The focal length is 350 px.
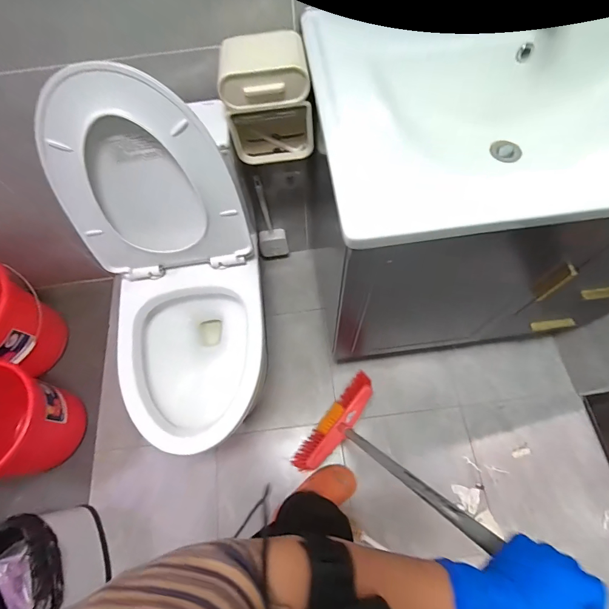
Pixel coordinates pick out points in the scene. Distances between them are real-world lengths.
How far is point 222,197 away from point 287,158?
193 millimetres

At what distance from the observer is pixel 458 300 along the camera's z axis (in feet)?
3.50

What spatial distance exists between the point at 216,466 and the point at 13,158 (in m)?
1.10

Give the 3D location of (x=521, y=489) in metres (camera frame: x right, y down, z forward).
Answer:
(0.642, 0.547, 1.049)

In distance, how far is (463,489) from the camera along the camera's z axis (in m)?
1.04

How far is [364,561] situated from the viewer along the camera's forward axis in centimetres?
27.3

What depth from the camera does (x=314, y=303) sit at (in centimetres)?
134.9

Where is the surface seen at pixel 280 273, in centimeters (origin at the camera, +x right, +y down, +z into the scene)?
(-9.4, -12.2, 138.7)

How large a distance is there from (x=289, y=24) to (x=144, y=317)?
0.73m

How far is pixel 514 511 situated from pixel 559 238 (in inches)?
30.52

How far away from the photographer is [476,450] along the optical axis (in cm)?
110.4

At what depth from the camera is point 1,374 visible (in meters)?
0.99

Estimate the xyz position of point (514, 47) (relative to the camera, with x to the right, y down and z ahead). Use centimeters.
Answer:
(38.4, -47.1, 65.0)

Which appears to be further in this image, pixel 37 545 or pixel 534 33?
pixel 37 545

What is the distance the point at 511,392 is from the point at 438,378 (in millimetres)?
221

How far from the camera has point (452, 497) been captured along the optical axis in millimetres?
1044

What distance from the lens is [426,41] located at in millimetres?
646

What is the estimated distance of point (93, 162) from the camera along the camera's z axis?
26.84 inches

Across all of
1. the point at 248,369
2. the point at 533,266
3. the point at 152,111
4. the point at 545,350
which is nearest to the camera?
the point at 152,111

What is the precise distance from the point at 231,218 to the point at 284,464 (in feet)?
2.48

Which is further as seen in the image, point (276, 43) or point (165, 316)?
point (165, 316)

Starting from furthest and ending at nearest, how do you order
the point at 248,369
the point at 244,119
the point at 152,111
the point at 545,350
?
1. the point at 545,350
2. the point at 248,369
3. the point at 244,119
4. the point at 152,111

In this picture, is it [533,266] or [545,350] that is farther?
[545,350]
